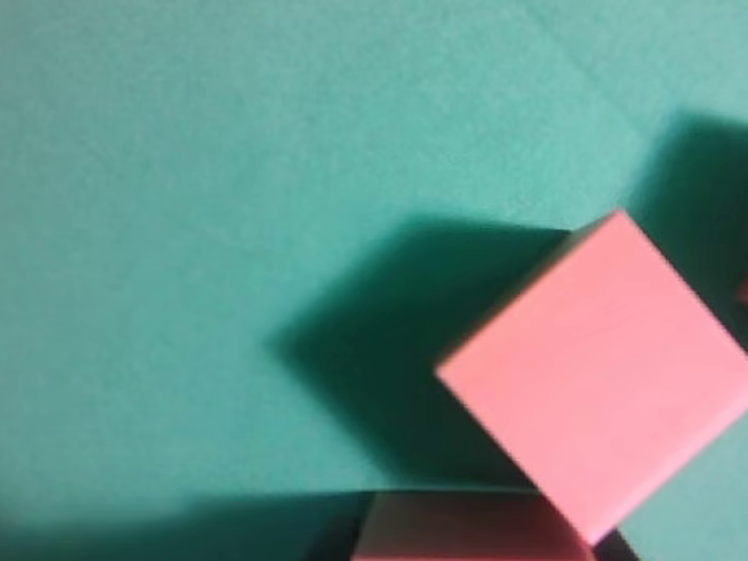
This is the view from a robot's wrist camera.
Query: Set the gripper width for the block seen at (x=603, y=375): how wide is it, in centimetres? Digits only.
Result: 3
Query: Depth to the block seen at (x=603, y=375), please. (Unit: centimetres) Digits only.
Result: 10
